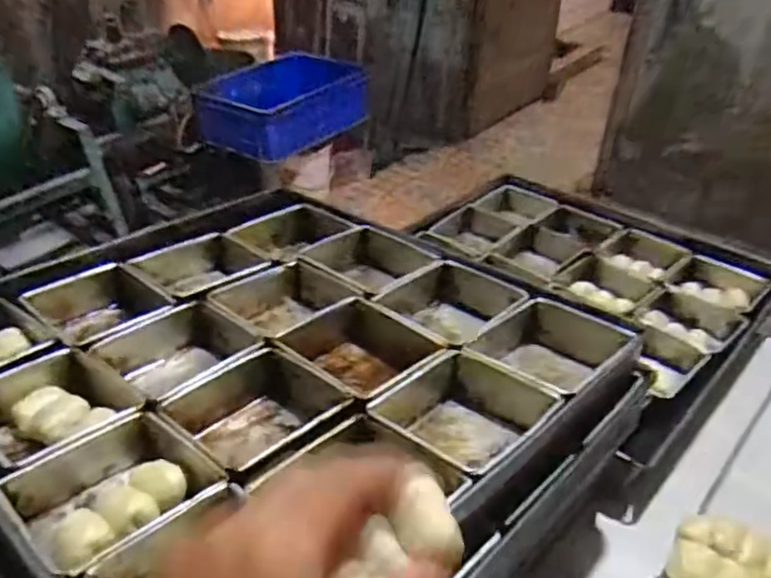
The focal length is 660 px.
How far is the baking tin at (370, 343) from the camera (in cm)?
54.2
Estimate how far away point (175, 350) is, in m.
0.528
